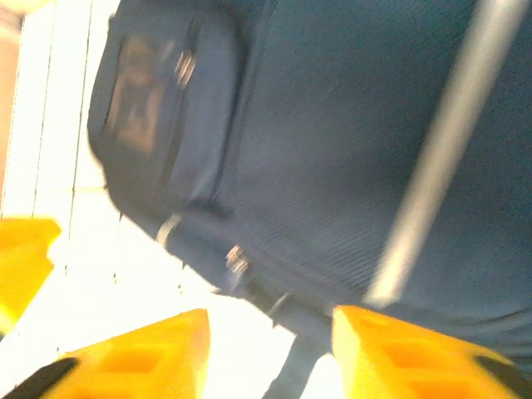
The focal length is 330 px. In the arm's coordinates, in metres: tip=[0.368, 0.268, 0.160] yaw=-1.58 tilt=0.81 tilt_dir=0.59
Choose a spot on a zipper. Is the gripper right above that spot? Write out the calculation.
Zipper: pixel (185, 66)
Going straight down, the gripper lands at: (349, 298)
Offset right in the picture ≈ -0.093 m
Offset up in the picture ≈ 0.142 m
Picture right, in the arm's axes = (cos(yaw), sin(yaw)) = (cos(-1.58), sin(-1.58)) = (-0.009, -1.000)
Picture up, in the arm's axes = (-sin(yaw), cos(yaw)) = (1.000, -0.009)
Move = offset right × picture right + offset up × picture up = -0.093 × (-0.009, -1.000) + 0.142 × (1.000, -0.009) = (0.143, 0.092) m
Target = tip + move = (0.368, 0.268) + (0.143, 0.092) = (0.511, 0.360) m
Length of the move = √(0.143² + 0.092²) = 0.170 m
Lined up (within 0.02 m)? 0.170 ≥ 0.02, so no
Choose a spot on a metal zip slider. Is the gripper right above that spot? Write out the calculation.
Metal zip slider: pixel (237, 263)
Going straight down, the gripper lands at: (349, 298)
Offset right in the picture ≈ -0.080 m
Offset up in the picture ≈ 0.016 m
Picture right, in the arm's axes = (cos(yaw), sin(yaw)) = (cos(-1.58), sin(-1.58)) = (-0.009, -1.000)
Picture up, in the arm's axes = (-sin(yaw), cos(yaw)) = (1.000, -0.009)
Move = offset right × picture right + offset up × picture up = -0.080 × (-0.009, -1.000) + 0.016 × (1.000, -0.009) = (0.017, 0.080) m
Target = tip + move = (0.368, 0.268) + (0.017, 0.080) = (0.385, 0.348) m
Length of the move = √(0.017² + 0.080²) = 0.082 m
Lined up (within 0.02 m)? 0.082 ≥ 0.02, so no
